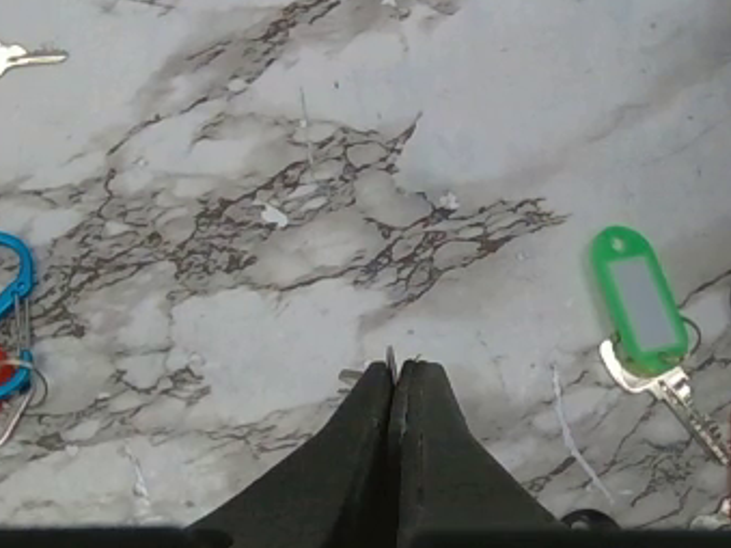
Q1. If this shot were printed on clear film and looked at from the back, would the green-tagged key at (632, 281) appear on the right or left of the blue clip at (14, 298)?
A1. Left

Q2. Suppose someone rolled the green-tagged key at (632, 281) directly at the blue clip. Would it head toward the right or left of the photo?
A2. Left

